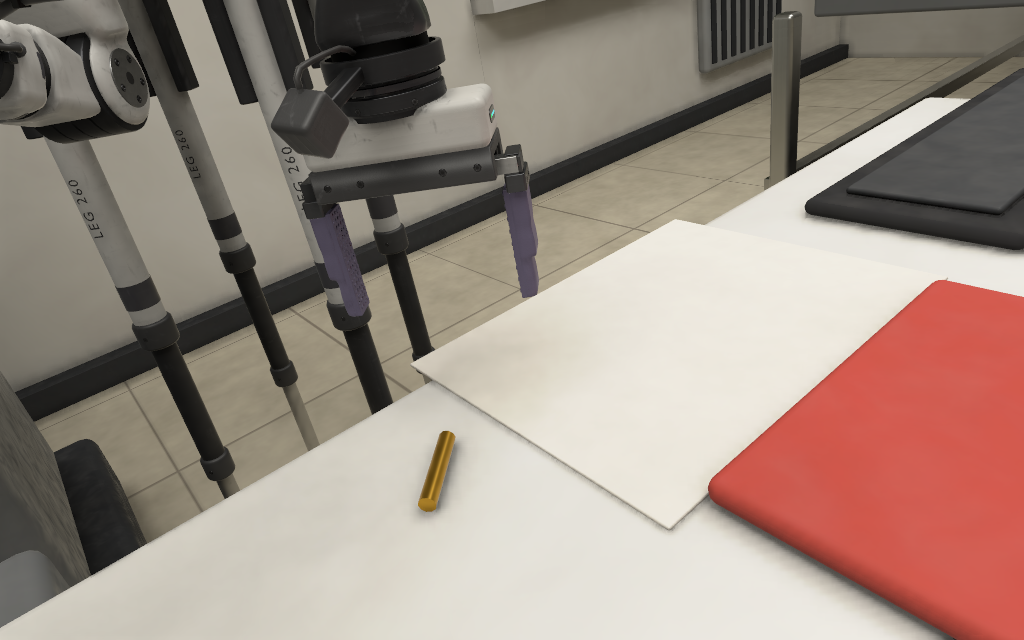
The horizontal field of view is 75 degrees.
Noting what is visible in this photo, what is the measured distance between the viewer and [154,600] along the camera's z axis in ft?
1.287

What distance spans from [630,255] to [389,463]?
347 millimetres

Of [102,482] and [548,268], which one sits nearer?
[102,482]

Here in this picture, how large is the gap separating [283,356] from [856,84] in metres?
3.921

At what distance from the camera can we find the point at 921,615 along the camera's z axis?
0.298 meters

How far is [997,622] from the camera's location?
0.279 metres

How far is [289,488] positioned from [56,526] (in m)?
0.885

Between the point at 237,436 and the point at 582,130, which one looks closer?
the point at 237,436

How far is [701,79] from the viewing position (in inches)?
149.72

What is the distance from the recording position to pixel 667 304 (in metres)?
0.586

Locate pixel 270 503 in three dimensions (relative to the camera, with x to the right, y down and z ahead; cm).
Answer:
(-16.3, 12.4, 45.0)

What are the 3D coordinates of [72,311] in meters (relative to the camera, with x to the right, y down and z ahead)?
(-1.422, -0.027, 2.150)

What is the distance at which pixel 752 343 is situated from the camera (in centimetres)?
51.2

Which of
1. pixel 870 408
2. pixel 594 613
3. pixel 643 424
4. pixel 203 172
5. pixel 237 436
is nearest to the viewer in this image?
pixel 594 613

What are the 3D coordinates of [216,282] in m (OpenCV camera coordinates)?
(-1.072, -0.136, 2.412)

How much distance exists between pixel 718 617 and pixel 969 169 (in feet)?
1.925

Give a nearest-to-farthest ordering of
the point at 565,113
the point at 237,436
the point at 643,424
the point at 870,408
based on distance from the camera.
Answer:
the point at 870,408 → the point at 643,424 → the point at 237,436 → the point at 565,113

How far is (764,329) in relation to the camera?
52.6 centimetres

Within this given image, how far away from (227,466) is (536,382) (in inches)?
32.86

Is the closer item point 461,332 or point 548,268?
point 461,332

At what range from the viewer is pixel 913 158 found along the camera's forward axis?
72.5 centimetres

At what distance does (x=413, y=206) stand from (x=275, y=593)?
2558 millimetres

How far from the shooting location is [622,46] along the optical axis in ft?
10.972
